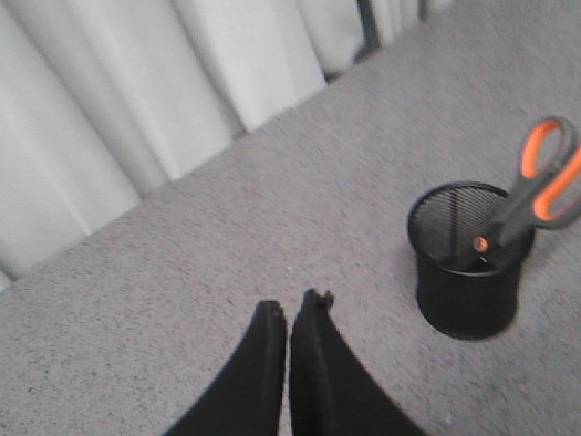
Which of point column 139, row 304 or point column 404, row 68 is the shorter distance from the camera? That would be point column 139, row 304.
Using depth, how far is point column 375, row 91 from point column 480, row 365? About 36.8 cm apart.
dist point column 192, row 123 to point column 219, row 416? Straight line: 56.2 cm.
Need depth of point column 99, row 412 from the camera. It's roughly 47.0 cm from the lens.
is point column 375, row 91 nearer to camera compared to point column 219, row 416 No.
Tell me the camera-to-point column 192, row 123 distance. Approximately 60.9 cm.
